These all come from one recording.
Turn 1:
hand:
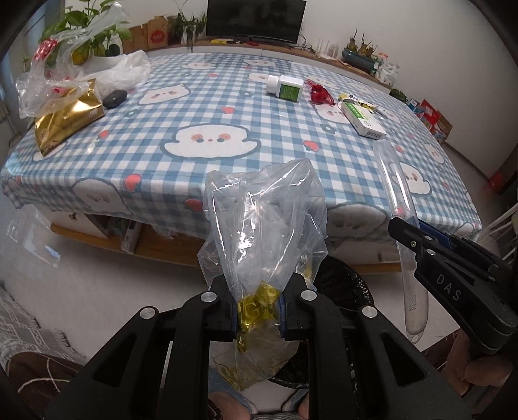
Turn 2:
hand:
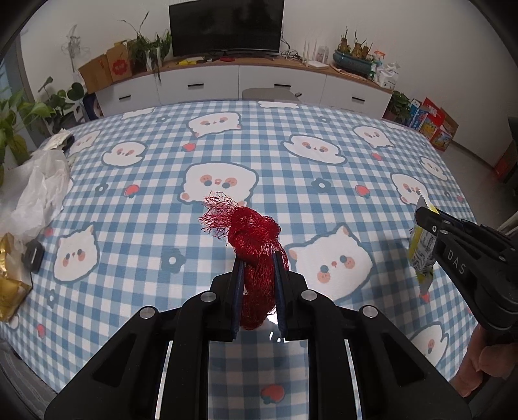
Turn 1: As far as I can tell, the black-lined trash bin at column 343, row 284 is 0.398 m from the camera.
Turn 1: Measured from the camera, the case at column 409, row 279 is 0.135 m away.
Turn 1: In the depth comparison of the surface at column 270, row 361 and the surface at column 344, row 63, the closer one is the surface at column 270, row 361.
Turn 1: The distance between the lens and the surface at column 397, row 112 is 0.459 m.
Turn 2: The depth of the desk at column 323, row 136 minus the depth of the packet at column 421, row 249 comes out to 0.184 m.
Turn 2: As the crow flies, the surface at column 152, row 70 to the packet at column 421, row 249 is 1.521 m.
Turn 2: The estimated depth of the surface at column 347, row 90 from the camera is 1.092 m.
